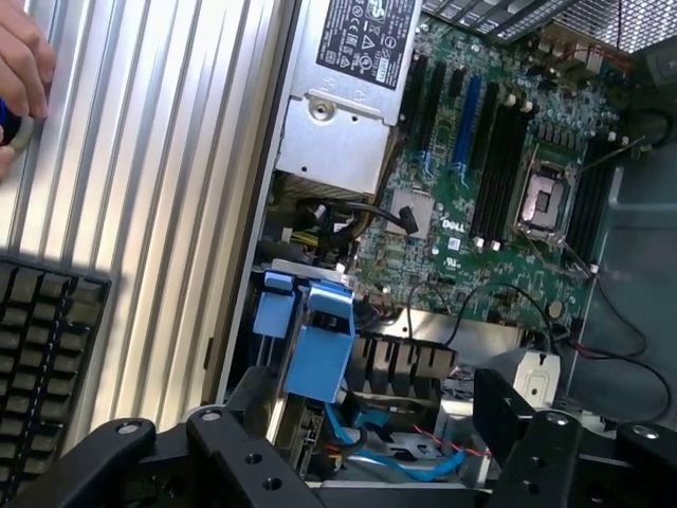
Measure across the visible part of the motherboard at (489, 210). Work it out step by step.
True span ≈ 27.4 cm
Opposite edges: (466, 297), (533, 51)
Apparent span = √((533 − 466)² + (297 − 51)²) = 255 px
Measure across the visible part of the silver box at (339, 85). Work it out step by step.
True span ≈ 6.7 cm
Opposite edges: (293, 77), (401, 98)
Apparent span = √((401 − 293)² + (98 − 77)²) = 110 px
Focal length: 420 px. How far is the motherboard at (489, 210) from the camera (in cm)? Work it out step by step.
Distance from the camera = focal length × true span ÷ apparent span = 420 × 27.4 ÷ 255 = 45.1 cm
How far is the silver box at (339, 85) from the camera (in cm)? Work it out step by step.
Distance from the camera = focal length × true span ÷ apparent span = 420 × 6.7 ÷ 110 = 25.6 cm
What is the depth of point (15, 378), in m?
0.334
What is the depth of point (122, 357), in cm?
38.9
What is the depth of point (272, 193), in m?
0.265
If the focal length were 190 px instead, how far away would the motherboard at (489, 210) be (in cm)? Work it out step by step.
Distance from the camera = focal length × true span ÷ apparent span = 190 × 27.4 ÷ 255 = 20.4 cm
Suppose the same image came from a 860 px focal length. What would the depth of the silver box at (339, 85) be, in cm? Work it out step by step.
Distance from the camera = focal length × true span ÷ apparent span = 860 × 6.7 ÷ 110 = 52.4 cm
